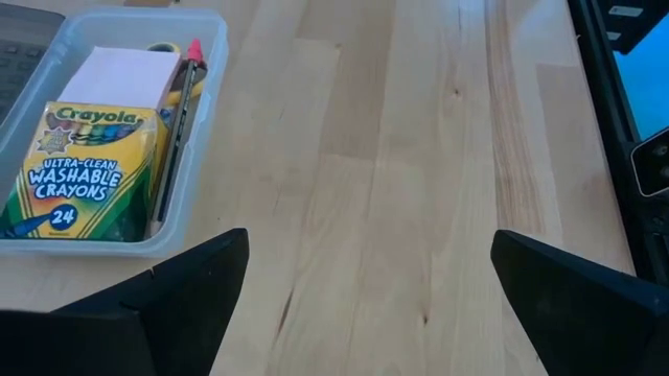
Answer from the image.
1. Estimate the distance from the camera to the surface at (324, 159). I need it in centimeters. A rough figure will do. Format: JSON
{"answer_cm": 27}
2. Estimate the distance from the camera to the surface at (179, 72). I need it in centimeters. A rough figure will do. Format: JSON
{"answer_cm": 30}
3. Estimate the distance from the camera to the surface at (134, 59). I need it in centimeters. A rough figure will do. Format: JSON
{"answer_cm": 29}
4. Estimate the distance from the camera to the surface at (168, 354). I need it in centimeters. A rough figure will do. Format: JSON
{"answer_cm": 7}
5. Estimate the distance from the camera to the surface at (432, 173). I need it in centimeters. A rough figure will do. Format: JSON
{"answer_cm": 27}
